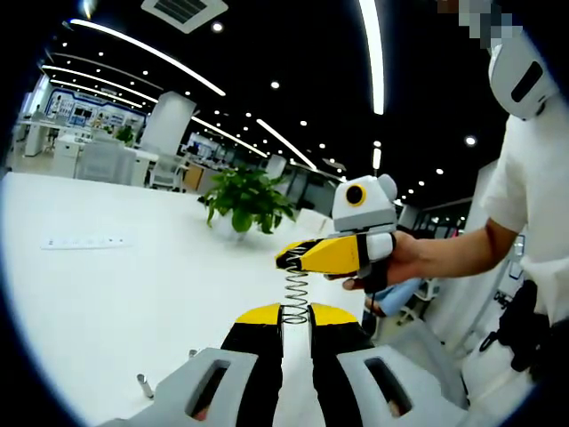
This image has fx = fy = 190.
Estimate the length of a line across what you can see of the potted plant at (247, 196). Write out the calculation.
Real span: about 22.2 cm
Opposite edges: (245, 169), (250, 226)
Span in the image = sqrt((250 - 245)^2 + (226 - 169)^2) = 57 px
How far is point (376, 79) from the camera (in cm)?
169.5
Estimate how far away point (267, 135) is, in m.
5.527
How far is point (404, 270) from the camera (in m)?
0.220
